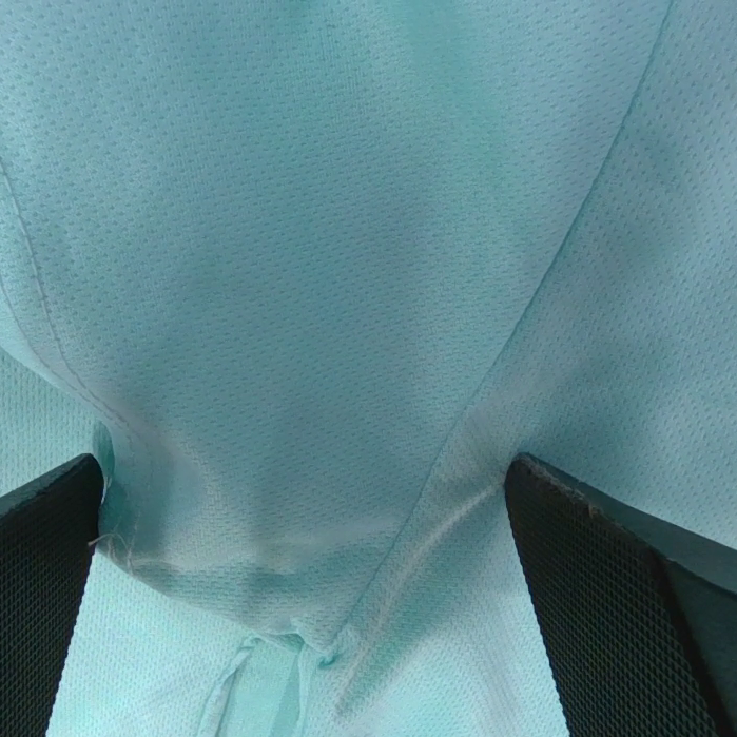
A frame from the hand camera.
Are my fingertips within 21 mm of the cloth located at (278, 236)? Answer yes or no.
no
